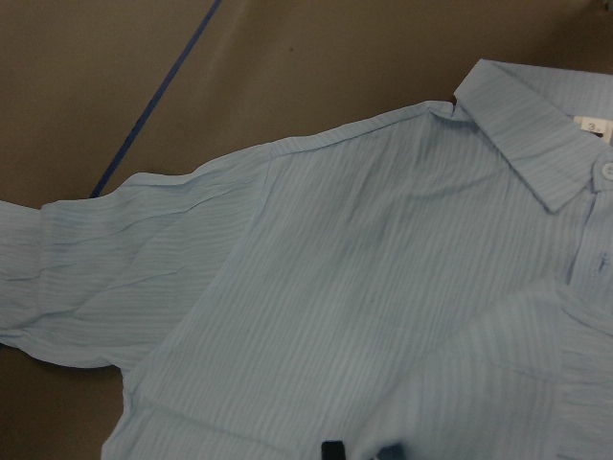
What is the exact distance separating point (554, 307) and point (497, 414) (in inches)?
3.08

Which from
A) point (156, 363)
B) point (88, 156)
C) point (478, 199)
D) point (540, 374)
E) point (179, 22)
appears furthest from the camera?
point (179, 22)

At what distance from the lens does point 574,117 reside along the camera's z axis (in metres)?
0.317

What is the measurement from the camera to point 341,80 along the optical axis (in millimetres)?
395

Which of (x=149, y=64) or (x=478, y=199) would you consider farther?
(x=149, y=64)

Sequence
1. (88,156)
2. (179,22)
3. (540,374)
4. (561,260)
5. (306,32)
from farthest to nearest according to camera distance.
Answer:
(179,22), (88,156), (306,32), (561,260), (540,374)

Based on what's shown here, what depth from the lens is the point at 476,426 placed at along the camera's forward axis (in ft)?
0.809

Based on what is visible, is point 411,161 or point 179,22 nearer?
point 411,161

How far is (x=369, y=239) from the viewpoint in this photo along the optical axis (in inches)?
13.04

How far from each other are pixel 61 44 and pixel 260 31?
273mm

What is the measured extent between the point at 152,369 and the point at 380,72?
0.309m

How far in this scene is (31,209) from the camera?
0.453 metres

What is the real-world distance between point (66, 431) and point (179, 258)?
161mm

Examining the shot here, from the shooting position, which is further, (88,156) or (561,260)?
(88,156)

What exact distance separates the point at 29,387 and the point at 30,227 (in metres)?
0.157

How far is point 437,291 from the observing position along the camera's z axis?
303 millimetres

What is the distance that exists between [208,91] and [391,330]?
0.958 feet

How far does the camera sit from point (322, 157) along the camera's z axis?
0.371 meters

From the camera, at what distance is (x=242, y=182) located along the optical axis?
38.4 cm

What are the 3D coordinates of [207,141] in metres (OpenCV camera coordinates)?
(-0.094, -0.082, 0.417)

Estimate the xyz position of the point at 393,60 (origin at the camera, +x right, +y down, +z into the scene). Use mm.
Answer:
(75, -146, 386)

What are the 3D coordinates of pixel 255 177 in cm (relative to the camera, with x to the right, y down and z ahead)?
(-4.5, -4.4, 38.2)

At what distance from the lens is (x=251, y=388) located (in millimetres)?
315
